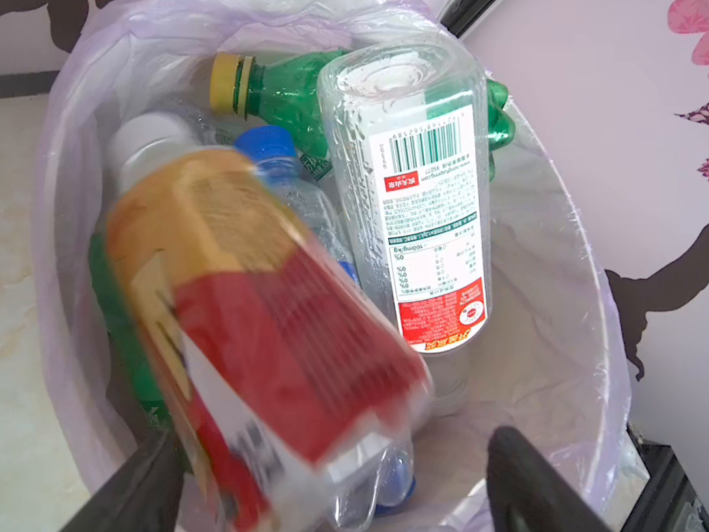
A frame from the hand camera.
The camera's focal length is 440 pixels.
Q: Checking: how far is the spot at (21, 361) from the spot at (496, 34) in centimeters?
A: About 80.6 centimeters.
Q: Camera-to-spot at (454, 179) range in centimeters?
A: About 19.6 centimeters.
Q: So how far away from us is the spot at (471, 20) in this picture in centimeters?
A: About 76.9 centimeters.
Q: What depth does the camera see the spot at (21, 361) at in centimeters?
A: About 33.7 centimeters.
